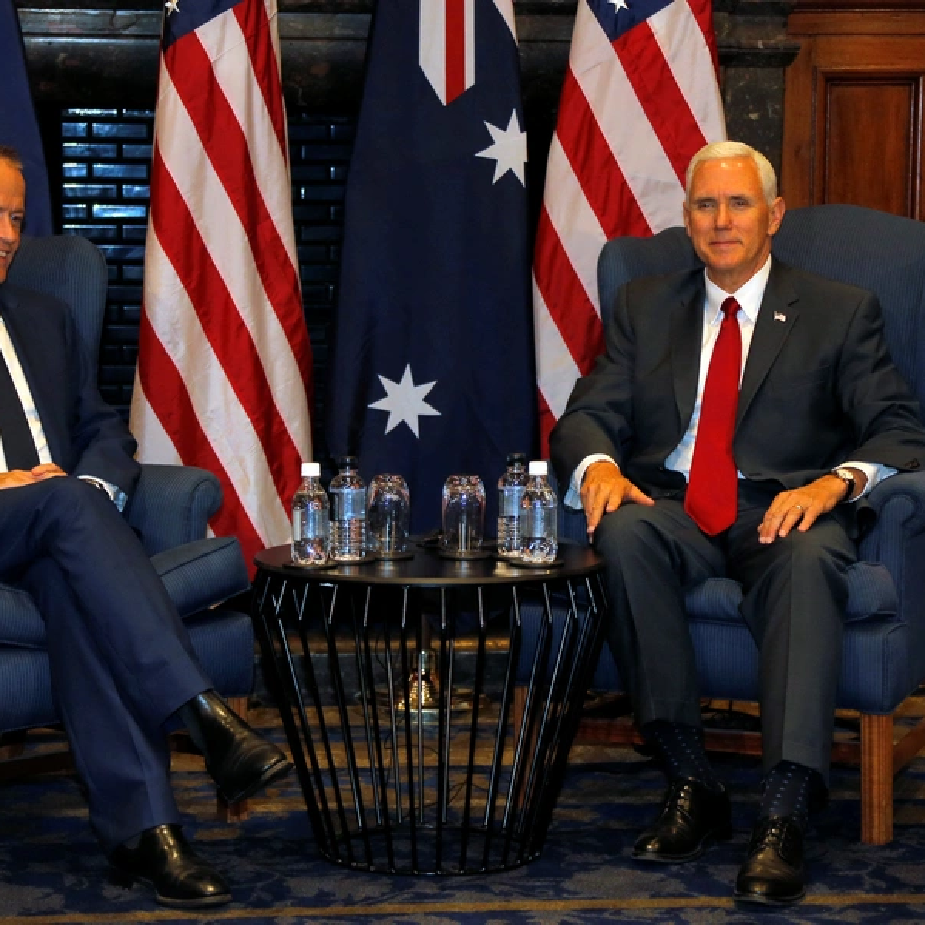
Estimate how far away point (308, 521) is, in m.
2.607
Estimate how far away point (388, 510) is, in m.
2.656
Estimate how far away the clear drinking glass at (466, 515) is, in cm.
265.4
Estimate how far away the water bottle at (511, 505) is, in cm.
278.7
